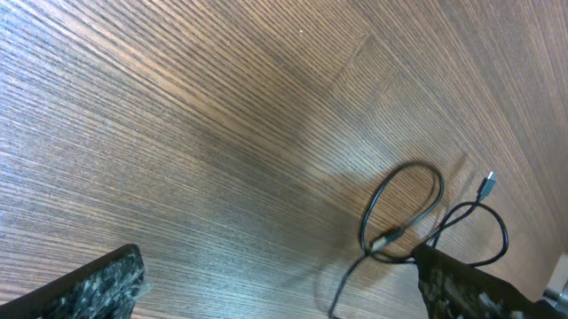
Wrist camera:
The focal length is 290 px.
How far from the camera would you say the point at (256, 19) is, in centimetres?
14.5 cm.
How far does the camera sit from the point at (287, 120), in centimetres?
17.4 cm.
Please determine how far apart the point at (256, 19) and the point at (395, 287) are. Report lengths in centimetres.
28.7 cm.
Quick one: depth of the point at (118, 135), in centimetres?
13.8 cm.
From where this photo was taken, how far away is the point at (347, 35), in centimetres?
17.0 cm.
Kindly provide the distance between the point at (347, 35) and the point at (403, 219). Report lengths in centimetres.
17.2 cm.
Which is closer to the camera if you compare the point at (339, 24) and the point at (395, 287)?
The point at (339, 24).
